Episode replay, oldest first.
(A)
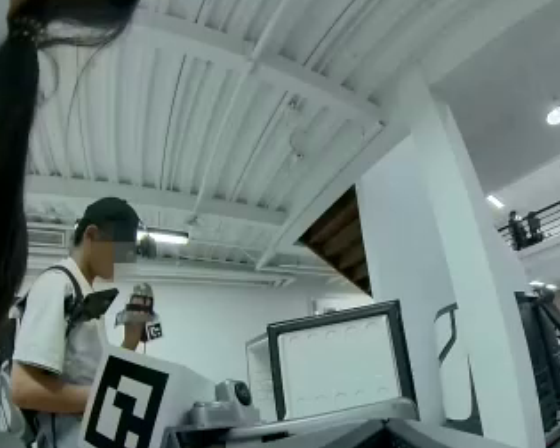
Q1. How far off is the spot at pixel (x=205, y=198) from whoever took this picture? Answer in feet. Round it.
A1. 9 feet

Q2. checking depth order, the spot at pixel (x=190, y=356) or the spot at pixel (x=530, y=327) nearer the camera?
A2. The spot at pixel (x=530, y=327)

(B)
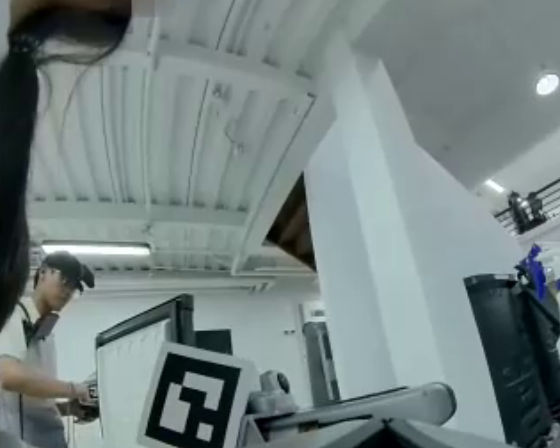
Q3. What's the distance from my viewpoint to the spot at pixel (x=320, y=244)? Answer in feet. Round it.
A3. 6 feet

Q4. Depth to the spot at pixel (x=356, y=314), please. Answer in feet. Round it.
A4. 4 feet

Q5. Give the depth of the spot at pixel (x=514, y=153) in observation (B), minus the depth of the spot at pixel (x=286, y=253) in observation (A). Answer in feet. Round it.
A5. 3 feet

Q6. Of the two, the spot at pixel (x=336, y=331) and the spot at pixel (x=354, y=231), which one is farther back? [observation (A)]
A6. The spot at pixel (x=354, y=231)

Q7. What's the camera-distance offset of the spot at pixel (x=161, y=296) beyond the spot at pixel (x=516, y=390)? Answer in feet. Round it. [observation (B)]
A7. 10 feet

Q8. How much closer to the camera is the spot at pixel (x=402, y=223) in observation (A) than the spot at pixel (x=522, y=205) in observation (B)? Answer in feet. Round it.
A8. 8 feet

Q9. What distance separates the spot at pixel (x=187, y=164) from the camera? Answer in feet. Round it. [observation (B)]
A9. 7 feet

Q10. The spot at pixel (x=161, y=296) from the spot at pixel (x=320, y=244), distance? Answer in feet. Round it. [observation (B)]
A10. 10 feet

